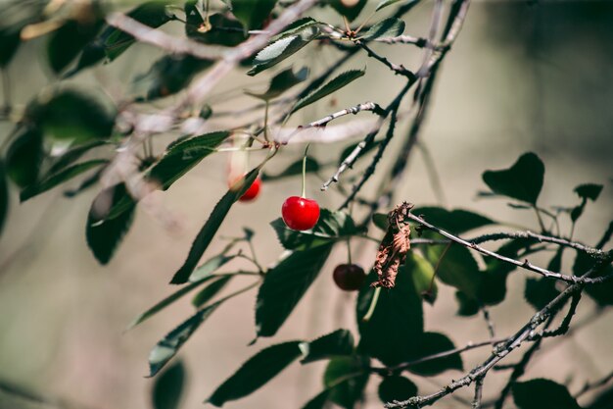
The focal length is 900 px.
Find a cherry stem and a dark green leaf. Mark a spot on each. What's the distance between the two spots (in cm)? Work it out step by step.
Cherry stem: pixel (305, 173), depth: about 50.7 cm
Dark green leaf: pixel (212, 226), depth: about 42.3 cm
Offset in the image plane: about 5.2 cm
Depth offset = 50.7 - 42.3 = 8.4 cm
Distance = sqrt(offset in the image plane^2 + depth offset^2) = sqrt(5.2^2 + 8.4^2) = 9.9 cm
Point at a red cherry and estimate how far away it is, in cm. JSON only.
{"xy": [300, 213], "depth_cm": 45.3}
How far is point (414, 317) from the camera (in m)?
0.474
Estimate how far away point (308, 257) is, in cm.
48.8
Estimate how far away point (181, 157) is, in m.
0.426
